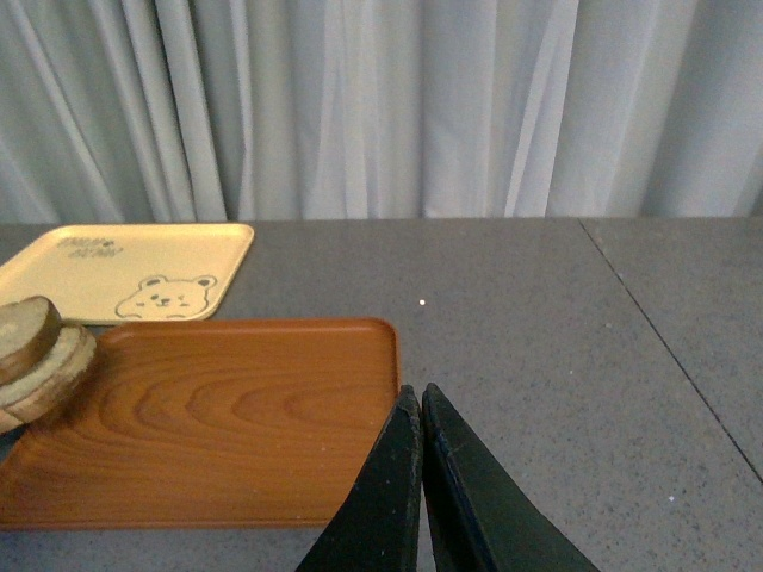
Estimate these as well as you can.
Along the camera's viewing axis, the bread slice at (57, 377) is 35.6 cm out.
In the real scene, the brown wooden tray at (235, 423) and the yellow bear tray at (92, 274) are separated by 34.5 cm, point to point.
